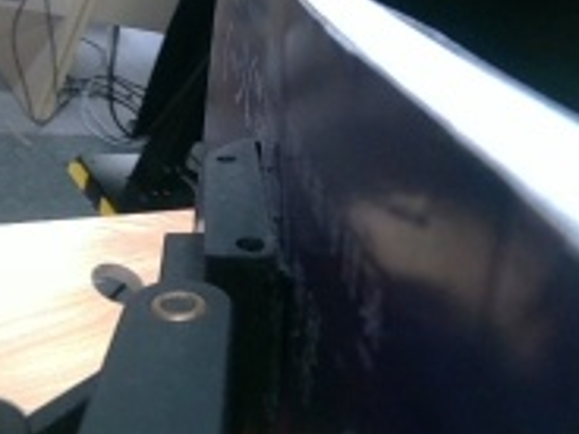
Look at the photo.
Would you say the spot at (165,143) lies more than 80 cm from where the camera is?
yep
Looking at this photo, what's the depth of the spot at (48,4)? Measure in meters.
1.631 m
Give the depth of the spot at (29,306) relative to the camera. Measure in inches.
20.5 in
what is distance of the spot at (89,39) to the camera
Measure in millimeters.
2043 mm
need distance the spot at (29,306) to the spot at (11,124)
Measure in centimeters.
140.8 cm
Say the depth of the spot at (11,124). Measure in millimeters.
1775 mm
